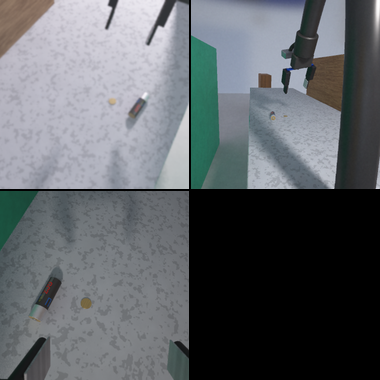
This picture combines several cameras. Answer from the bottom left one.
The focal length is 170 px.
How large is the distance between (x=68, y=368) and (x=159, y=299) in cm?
19.9

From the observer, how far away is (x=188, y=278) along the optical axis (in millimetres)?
353

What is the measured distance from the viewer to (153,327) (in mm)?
293

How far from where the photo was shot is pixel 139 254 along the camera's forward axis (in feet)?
1.161

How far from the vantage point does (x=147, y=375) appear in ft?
0.845

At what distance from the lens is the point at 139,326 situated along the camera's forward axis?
288 millimetres

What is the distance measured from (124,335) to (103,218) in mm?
254

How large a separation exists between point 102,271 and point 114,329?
0.110m

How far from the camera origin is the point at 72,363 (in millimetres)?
244

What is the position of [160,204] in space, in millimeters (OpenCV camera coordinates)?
(173, -210, 436)

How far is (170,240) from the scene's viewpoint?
39.0 centimetres

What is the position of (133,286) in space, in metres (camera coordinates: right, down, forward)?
(0.075, 0.001, 0.318)

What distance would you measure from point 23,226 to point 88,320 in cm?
21.7

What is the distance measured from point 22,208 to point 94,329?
1.048 metres

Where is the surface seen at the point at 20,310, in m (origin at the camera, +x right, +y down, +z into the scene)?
(-0.113, 0.039, 0.259)

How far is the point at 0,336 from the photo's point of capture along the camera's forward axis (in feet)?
0.787

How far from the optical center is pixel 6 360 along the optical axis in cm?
23.0
